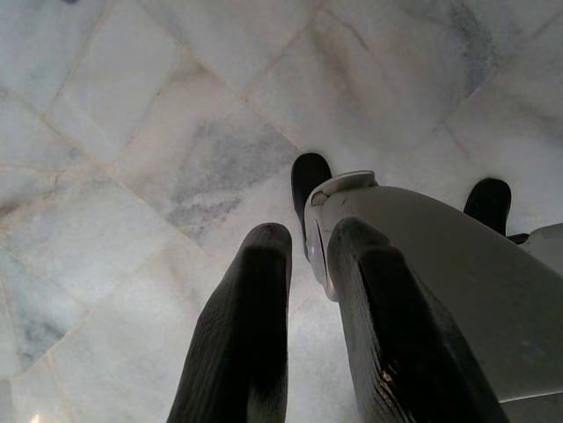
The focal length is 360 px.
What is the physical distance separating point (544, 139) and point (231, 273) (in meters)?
0.724

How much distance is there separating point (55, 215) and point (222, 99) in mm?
372

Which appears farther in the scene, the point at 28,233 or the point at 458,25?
the point at 28,233

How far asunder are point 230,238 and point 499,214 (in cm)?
46.5

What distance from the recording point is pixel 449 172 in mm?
625

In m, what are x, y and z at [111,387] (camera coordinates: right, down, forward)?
(-0.338, 0.344, 0.695)

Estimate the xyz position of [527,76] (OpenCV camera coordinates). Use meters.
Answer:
(0.412, -0.228, 0.605)

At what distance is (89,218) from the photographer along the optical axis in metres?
0.650

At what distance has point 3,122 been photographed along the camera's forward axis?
62.9 cm

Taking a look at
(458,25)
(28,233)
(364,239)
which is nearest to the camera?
(364,239)

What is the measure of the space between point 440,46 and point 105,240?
679 mm

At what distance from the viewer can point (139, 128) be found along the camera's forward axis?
623 millimetres

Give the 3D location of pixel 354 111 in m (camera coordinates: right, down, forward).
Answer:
(0.120, -0.169, 0.612)

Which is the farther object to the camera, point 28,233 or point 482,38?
point 28,233

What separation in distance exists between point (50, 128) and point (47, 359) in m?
0.439

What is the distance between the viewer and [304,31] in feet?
1.956

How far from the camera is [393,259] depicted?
73 mm

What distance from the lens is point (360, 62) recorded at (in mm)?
602

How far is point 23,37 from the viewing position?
23.86 inches

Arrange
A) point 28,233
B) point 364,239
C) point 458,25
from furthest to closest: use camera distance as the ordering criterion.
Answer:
point 28,233
point 458,25
point 364,239

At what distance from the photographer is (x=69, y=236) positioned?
0.656 m

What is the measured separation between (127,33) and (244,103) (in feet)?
0.743

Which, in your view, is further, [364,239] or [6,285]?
[6,285]
